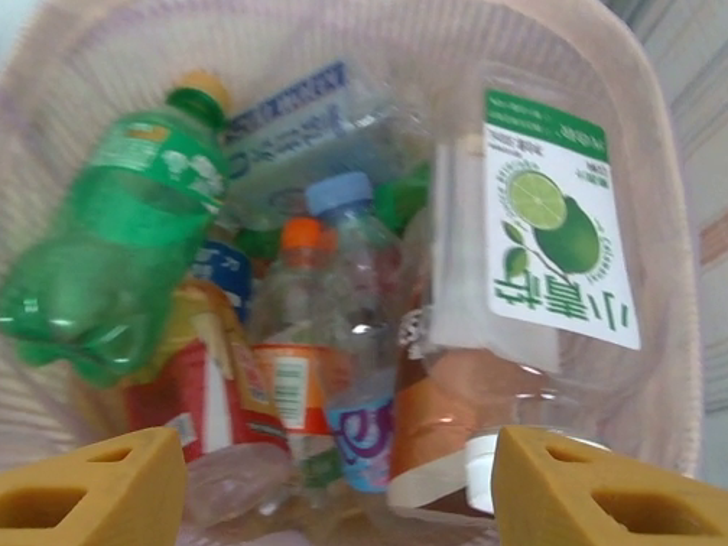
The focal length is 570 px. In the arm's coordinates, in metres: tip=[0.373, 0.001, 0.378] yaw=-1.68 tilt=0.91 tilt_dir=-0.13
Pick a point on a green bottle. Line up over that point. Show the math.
Green bottle: pixel (83, 298)
Going straight down, the gripper lands at: (329, 493)
Error right in the picture ≈ -0.086 m
Error up in the picture ≈ 0.058 m
Picture right, in the arm's axes = (cos(yaw), sin(yaw)) = (cos(-1.68), sin(-1.68)) = (-0.109, -0.994)
Picture up, in the arm's axes = (-sin(yaw), cos(yaw)) = (0.994, -0.109)
Move = error right × picture right + error up × picture up = -0.086 × (-0.109, -0.994) + 0.058 × (0.994, -0.109) = (0.067, 0.079) m
New position = tip + move = (0.373, 0.001) + (0.067, 0.079) = (0.440, 0.080) m
Length of the move = √(0.067² + 0.079²) = 0.104 m
Already lined up (within 0.02 m)? 0.104 ≥ 0.02, so no
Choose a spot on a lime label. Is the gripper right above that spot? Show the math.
Lime label: pixel (558, 272)
Going straight down, the gripper lands at: (329, 493)
Error right in the picture ≈ 0.070 m
Error up in the picture ≈ 0.060 m
Picture right, in the arm's axes = (cos(yaw), sin(yaw)) = (cos(-1.68), sin(-1.68)) = (-0.109, -0.994)
Picture up, in the arm's axes = (-sin(yaw), cos(yaw)) = (0.994, -0.109)
Move = error right × picture right + error up × picture up = 0.070 × (-0.109, -0.994) + 0.060 × (0.994, -0.109) = (0.052, -0.076) m
New position = tip + move = (0.373, 0.001) + (0.052, -0.076) = (0.425, -0.075) m
Length of the move = √(0.052² + (-0.076)²) = 0.092 m
Lined up (within 0.02 m)? 0.092 ≥ 0.02, so no
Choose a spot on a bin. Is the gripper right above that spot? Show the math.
Bin: pixel (253, 5)
Going straight down, the gripper lands at: (329, 493)
Error right in the picture ≈ -0.039 m
Error up in the picture ≈ 0.213 m
Picture right, in the arm's axes = (cos(yaw), sin(yaw)) = (cos(-1.68), sin(-1.68)) = (-0.109, -0.994)
Picture up, in the arm's axes = (-sin(yaw), cos(yaw)) = (0.994, -0.109)
Move = error right × picture right + error up × picture up = -0.039 × (-0.109, -0.994) + 0.213 × (0.994, -0.109) = (0.216, 0.016) m
New position = tip + move = (0.373, 0.001) + (0.216, 0.016) = (0.589, 0.017) m
Length of the move = √(0.216² + 0.016²) = 0.217 m
Lined up (within 0.02 m)? 0.217 ≥ 0.02, so no
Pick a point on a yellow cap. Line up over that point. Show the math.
Yellow cap: pixel (201, 81)
Going straight down, the gripper lands at: (329, 493)
Error right in the picture ≈ -0.068 m
Error up in the picture ≈ 0.192 m
Picture right, in the arm's axes = (cos(yaw), sin(yaw)) = (cos(-1.68), sin(-1.68)) = (-0.109, -0.994)
Picture up, in the arm's axes = (-sin(yaw), cos(yaw)) = (0.994, -0.109)
Move = error right × picture right + error up × picture up = -0.068 × (-0.109, -0.994) + 0.192 × (0.994, -0.109) = (0.198, 0.047) m
New position = tip + move = (0.373, 0.001) + (0.198, 0.047) = (0.571, 0.048) m
Length of the move = √(0.198² + 0.047²) = 0.204 m
Already lined up (within 0.02 m)? 0.204 ≥ 0.02, so no
